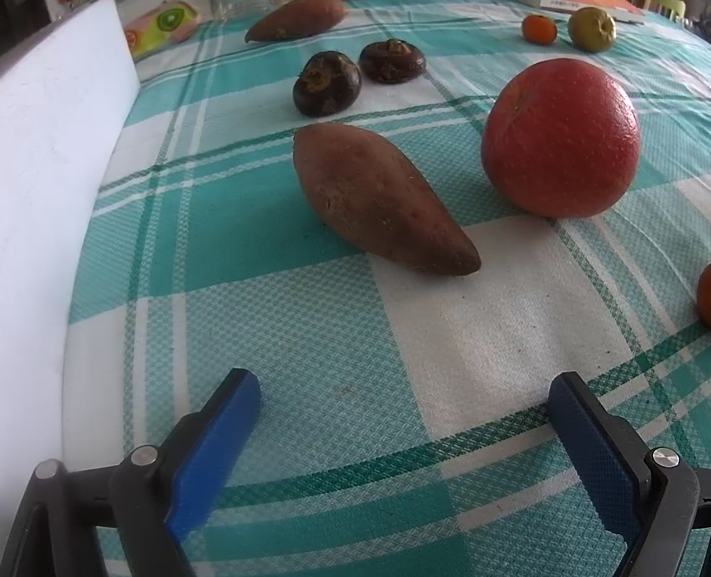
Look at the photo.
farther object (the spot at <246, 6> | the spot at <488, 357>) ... The spot at <246, 6>.
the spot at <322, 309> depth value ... 13.5 cm.
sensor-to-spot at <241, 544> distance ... 9.2 cm.
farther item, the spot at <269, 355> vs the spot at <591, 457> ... The spot at <269, 355>.
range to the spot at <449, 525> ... 9.0 cm.
